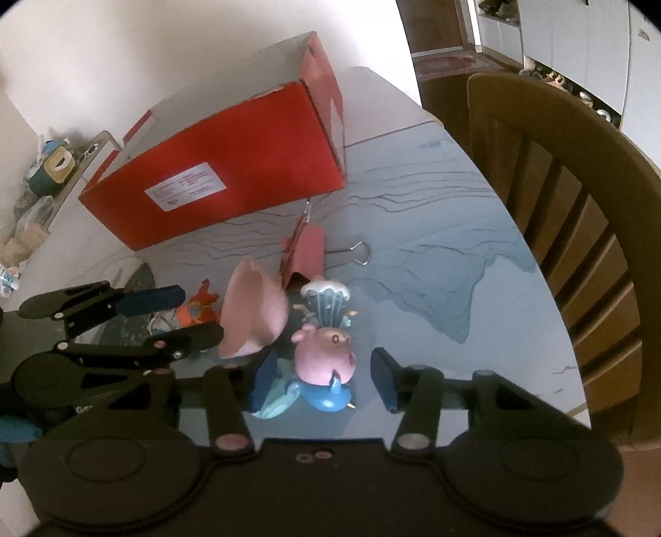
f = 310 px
which is deeper the heart dish seen at (252, 314) or the wooden chair seen at (578, 215) the wooden chair
which is deeper the pink binder clip seen at (308, 252) or the blue toy seen at (326, 399) the pink binder clip
which is deeper pixel (300, 336) or pixel (381, 210) pixel (381, 210)
which is deeper pixel (526, 84) or pixel (265, 96) pixel (526, 84)
which is deeper pixel (457, 35) or pixel (530, 288) pixel (457, 35)
Estimate how far from the lens pixel (215, 341) is. about 0.173 m
how far the blue toy seen at (326, 399) from pixel (215, 341) about 0.076 m
Next, the distance between the wooden chair seen at (578, 215) and pixel (457, 35). about 2.751 m
